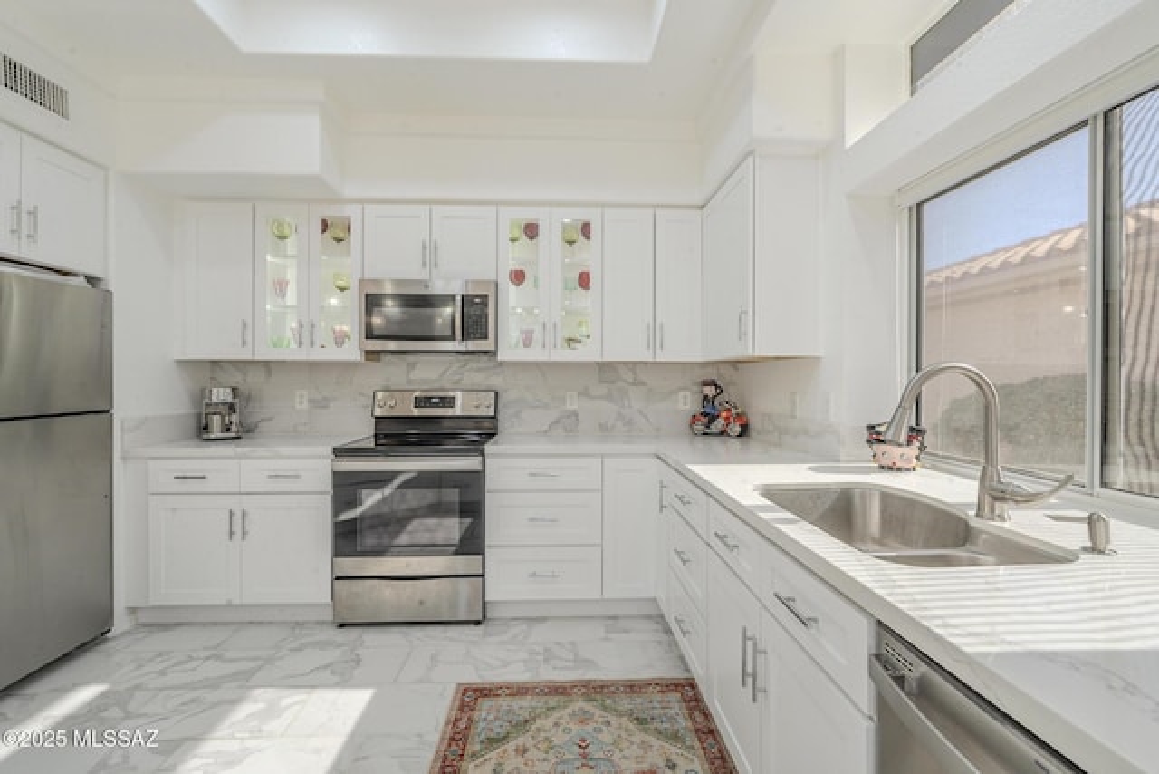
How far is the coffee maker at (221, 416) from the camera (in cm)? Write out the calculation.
Edges: (220, 386), (220, 440)
True span ≈ 28.4 cm
Span in the image = 440 - 386 = 54 px
Focal length ≈ 570 px
Depth = focal length * true span / span in the image = 570 * 28.4 / 54 = 299.8 cm
